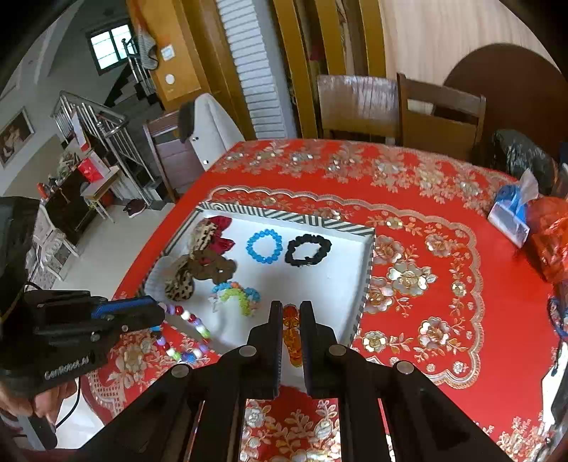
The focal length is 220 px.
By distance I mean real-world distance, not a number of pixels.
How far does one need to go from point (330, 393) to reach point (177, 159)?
3.641 ft

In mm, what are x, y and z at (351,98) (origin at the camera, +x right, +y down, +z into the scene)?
(276, -646, 725)

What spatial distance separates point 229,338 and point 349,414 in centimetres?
24.8

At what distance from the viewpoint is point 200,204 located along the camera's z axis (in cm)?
40.5

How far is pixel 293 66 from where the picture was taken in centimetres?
71.5

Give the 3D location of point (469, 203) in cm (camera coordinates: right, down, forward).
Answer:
(38.4, -10.3, 33.0)

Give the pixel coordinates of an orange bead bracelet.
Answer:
(292, 334)

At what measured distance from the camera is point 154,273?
1.003 feet

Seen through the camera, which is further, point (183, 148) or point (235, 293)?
point (183, 148)

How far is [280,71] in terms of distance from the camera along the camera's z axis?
2.744ft

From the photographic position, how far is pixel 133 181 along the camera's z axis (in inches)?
68.87

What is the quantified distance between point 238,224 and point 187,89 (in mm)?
1011

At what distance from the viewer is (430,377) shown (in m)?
0.189

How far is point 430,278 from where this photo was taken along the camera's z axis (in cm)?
26.6

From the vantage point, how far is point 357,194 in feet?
1.281

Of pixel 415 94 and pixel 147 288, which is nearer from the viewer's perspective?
pixel 147 288

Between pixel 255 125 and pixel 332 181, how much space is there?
0.870 metres

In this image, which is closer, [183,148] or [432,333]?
[432,333]
